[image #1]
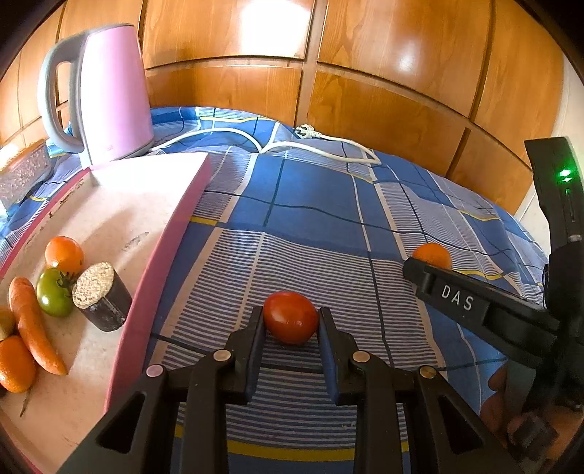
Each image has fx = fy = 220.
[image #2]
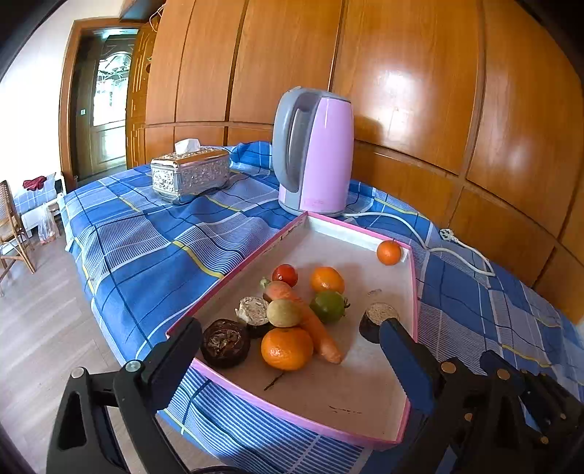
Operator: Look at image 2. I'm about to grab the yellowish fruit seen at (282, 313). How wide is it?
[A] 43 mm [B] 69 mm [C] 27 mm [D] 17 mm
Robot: C
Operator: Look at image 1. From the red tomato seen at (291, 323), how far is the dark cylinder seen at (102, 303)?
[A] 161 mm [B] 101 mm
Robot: B
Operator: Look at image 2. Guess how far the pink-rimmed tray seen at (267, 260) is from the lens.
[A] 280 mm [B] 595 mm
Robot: A
